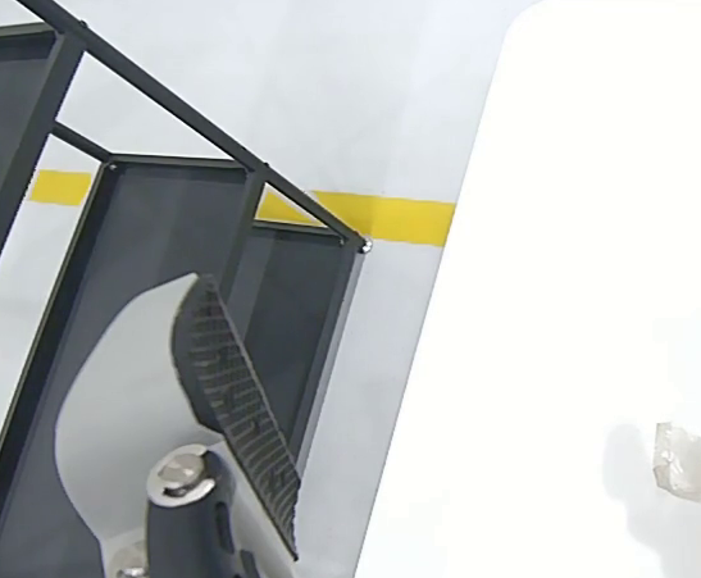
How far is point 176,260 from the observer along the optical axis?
1105 mm

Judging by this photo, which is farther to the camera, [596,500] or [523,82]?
[523,82]

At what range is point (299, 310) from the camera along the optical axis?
49.65 inches

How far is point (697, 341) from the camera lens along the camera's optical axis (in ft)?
1.338

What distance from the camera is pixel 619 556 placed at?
39.0 centimetres

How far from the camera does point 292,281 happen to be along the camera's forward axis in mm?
1293

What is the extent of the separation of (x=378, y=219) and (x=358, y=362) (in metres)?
0.305

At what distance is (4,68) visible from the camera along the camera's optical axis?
856 millimetres

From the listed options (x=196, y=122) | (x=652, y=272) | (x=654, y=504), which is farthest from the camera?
(x=196, y=122)

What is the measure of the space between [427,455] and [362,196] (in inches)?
37.23

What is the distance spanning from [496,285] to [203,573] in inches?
17.36

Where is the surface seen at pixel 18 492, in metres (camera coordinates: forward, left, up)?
(1.111, 0.529, -0.330)

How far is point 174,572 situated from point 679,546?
40.1 cm

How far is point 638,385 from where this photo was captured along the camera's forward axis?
420 mm

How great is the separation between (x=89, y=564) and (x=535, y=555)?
79.6cm

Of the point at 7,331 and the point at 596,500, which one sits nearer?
the point at 596,500

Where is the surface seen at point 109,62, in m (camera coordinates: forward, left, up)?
(0.834, 0.288, 0.275)

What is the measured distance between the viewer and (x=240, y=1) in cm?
175.1

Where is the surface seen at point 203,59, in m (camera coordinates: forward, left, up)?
(1.745, 0.376, 0.598)

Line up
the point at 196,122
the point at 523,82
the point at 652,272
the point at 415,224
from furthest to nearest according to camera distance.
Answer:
the point at 415,224, the point at 196,122, the point at 523,82, the point at 652,272

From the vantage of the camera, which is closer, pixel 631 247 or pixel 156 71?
pixel 631 247

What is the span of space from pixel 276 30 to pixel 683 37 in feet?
4.365

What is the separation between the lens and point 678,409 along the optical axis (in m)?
0.401
